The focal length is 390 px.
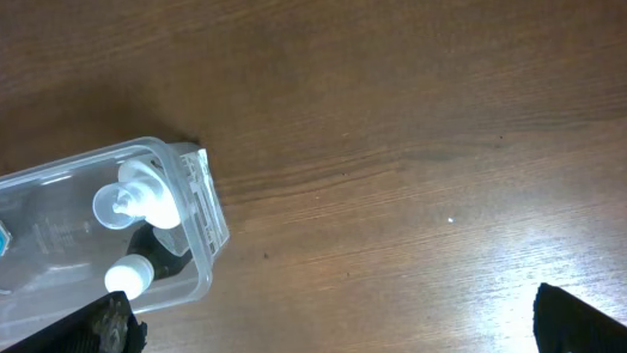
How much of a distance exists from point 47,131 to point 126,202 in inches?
7.62

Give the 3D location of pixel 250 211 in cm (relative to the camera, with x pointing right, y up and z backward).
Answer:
(-6.3, -3.5, -39.5)

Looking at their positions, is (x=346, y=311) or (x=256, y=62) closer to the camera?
(x=256, y=62)

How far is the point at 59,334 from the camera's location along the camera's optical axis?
0.235ft

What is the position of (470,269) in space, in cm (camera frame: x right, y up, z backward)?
(15.7, -9.3, -38.5)

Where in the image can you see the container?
[208,215]

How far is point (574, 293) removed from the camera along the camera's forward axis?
38.0 cm

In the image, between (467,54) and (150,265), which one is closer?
(150,265)

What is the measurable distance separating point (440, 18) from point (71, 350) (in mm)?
363

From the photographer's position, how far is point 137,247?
0.338 m

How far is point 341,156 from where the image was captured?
14.84 inches

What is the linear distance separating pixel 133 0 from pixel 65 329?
378mm

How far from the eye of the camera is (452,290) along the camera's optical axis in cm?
39.0

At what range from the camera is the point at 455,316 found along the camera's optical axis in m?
0.395

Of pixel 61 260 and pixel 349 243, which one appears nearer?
pixel 349 243

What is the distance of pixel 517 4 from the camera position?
1.114 ft

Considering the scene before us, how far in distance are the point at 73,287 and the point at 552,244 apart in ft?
1.647

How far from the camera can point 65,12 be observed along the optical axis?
0.378 m
